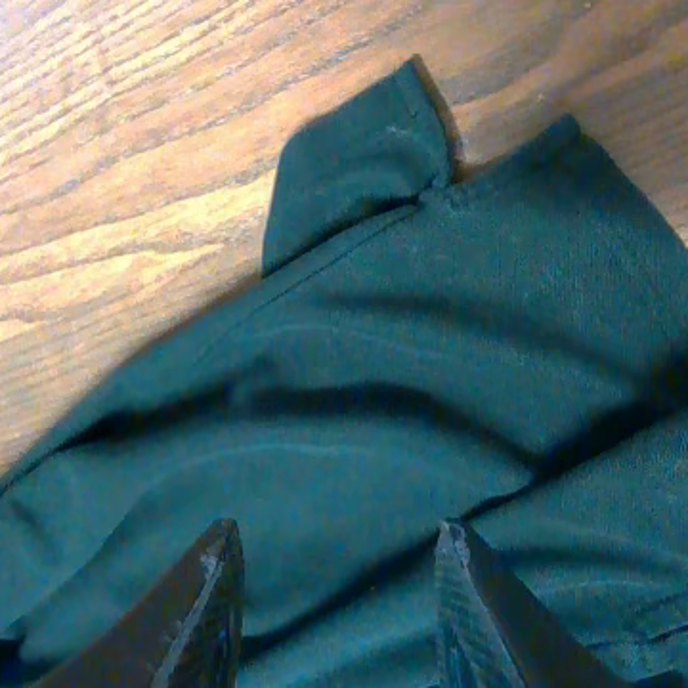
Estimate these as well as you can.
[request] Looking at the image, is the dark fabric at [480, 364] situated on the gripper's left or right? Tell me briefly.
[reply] The dark fabric at [480, 364]? right.
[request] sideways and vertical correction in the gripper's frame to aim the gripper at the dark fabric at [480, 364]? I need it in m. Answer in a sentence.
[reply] Shift 0.048 m right and 0.025 m down.
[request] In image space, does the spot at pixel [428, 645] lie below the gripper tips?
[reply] Yes.
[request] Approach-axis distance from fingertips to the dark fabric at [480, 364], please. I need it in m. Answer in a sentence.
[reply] It's 0.120 m.
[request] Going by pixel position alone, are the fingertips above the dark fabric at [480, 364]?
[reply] No.
